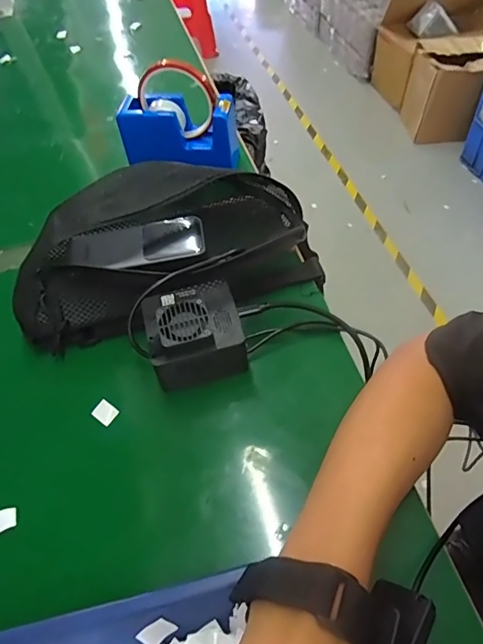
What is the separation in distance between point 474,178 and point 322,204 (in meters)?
0.60

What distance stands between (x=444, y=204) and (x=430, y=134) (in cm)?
40.6

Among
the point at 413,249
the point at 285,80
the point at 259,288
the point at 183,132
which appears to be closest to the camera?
the point at 259,288

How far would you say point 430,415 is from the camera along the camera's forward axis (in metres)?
0.30

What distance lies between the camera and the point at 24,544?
375 millimetres

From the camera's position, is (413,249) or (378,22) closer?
(413,249)

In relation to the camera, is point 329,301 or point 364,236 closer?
point 329,301

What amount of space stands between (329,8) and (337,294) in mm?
1774

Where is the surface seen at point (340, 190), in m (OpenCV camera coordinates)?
(0.370, -0.486, 1.709)

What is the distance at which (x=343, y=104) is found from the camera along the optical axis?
2.06 metres

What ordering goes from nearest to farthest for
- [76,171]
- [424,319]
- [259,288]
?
[259,288] → [76,171] → [424,319]

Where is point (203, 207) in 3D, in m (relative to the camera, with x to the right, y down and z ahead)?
(-0.044, -0.131, 0.530)

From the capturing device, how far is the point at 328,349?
407 millimetres

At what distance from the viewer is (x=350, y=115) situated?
6.553 feet

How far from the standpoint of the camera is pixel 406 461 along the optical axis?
0.28 m

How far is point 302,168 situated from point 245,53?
1.10 meters

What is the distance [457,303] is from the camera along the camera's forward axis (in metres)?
1.33

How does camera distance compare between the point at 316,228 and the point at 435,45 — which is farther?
the point at 435,45

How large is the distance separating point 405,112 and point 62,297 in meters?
1.84

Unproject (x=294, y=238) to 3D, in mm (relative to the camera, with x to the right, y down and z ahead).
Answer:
(50, -79, 435)

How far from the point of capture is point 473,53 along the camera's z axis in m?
1.73

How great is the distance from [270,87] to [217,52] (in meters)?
0.47

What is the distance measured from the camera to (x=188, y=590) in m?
0.27
